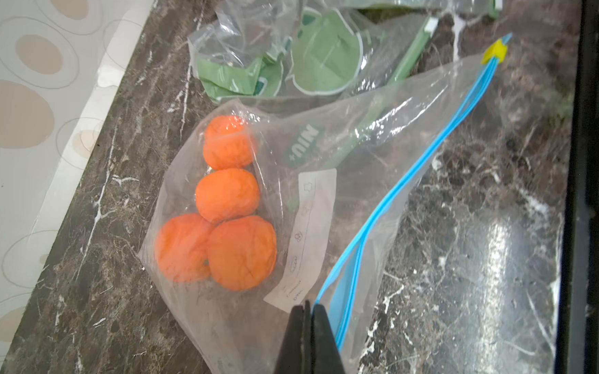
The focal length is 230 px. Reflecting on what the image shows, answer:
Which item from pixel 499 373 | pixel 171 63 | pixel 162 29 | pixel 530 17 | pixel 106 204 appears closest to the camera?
pixel 499 373

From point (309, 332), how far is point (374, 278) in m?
0.178

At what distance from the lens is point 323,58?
26.4 centimetres

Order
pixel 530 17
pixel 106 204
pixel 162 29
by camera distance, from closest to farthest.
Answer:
1. pixel 530 17
2. pixel 106 204
3. pixel 162 29

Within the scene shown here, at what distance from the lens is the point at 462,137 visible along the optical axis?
0.236 metres

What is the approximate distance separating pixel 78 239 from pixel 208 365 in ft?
1.096

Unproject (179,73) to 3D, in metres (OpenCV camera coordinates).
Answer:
(-0.219, -0.194, 0.427)

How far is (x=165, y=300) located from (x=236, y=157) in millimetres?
208

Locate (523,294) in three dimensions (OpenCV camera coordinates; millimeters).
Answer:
(194, 87, 191)

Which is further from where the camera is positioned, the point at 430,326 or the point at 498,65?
the point at 498,65

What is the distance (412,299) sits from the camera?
0.720 ft

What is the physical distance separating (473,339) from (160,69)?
59.4cm

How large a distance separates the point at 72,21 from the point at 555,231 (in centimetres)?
78.0

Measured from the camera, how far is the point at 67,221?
1.456 ft

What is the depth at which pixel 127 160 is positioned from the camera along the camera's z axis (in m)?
0.421

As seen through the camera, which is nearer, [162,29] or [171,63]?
[171,63]

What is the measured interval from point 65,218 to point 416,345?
60.6 centimetres

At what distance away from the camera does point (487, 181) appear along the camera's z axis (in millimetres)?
219

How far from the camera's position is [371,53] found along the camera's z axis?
272 millimetres

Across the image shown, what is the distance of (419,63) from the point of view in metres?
0.270

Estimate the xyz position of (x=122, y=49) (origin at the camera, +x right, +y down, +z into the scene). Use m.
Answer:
(-0.391, -0.287, 0.522)

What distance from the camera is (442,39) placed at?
26.6 cm

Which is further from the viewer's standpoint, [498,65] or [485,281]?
[498,65]
